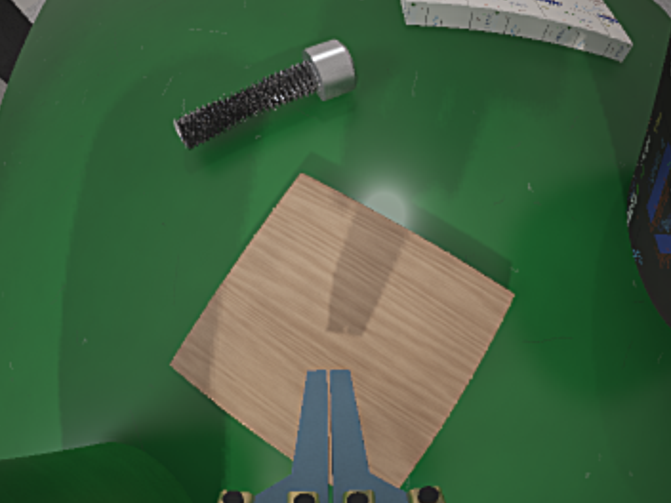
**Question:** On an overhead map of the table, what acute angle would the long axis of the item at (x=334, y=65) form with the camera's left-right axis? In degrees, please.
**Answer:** 24°

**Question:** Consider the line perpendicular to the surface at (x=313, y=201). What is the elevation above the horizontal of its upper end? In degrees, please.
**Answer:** 90°

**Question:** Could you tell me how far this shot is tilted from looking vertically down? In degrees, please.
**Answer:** 19°

